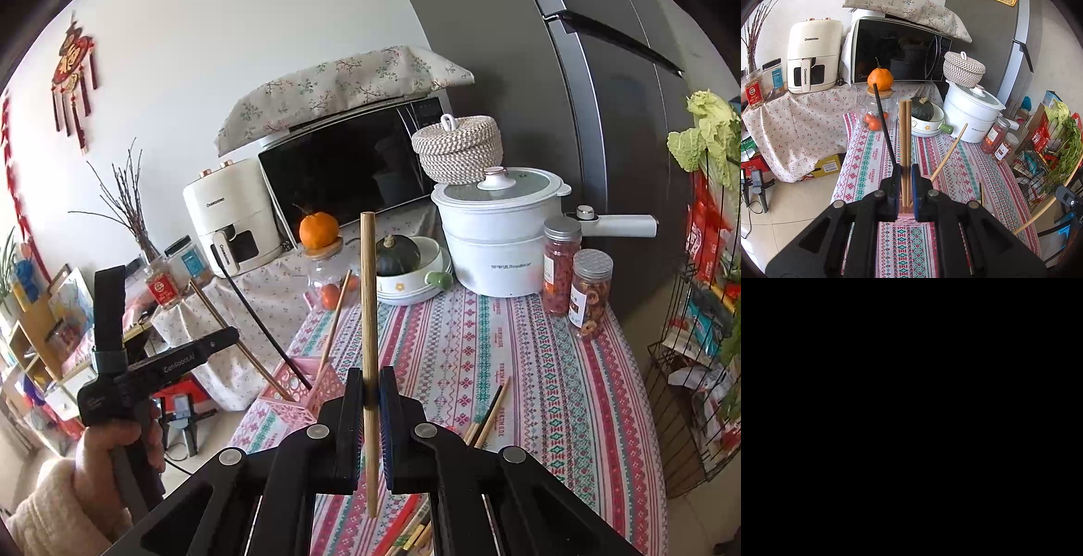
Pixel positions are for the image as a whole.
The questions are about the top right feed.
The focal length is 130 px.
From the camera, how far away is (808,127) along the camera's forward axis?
0.438m

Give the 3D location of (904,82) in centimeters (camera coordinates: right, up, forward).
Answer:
(-0.7, 24.1, 57.6)

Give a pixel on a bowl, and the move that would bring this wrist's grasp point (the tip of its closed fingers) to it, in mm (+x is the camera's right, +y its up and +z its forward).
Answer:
[929,126], offset (72, 60, 269)

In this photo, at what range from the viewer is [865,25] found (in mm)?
297

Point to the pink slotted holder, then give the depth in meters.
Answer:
(905, 216), 0.153 meters

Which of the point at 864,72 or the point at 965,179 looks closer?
the point at 965,179

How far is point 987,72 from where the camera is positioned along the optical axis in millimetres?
544

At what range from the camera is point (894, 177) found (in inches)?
3.74

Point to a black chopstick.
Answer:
(884, 122)

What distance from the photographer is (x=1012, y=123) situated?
477 mm

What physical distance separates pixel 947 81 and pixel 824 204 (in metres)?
0.737

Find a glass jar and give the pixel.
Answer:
[875,113]

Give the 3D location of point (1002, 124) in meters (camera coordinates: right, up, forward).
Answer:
(0.326, 0.034, 0.358)

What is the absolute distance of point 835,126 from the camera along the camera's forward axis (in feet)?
1.711

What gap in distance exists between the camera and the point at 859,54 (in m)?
0.360

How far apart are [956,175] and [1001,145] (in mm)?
210

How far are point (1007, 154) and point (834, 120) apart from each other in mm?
691

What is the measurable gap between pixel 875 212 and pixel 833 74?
52.8cm

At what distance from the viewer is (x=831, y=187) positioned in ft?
1.728

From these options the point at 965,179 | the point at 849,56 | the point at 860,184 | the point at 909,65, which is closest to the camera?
the point at 860,184

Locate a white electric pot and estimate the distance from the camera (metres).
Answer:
(972, 115), 0.385 metres

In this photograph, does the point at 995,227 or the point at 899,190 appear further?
the point at 899,190
